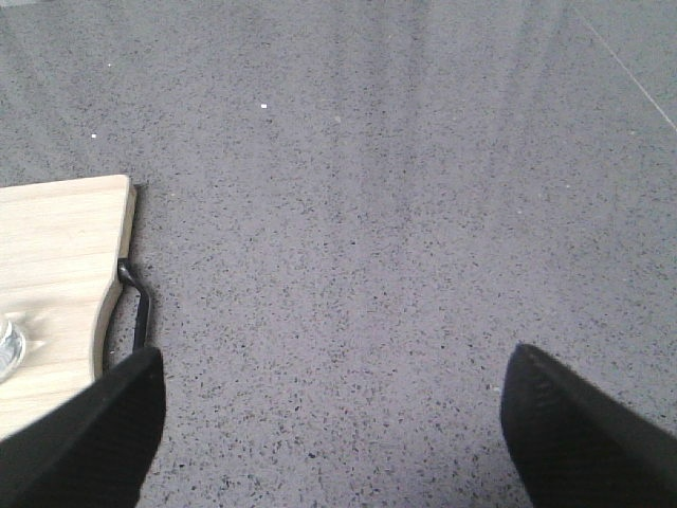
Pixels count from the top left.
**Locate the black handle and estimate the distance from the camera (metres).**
(143,307), 0.344 m

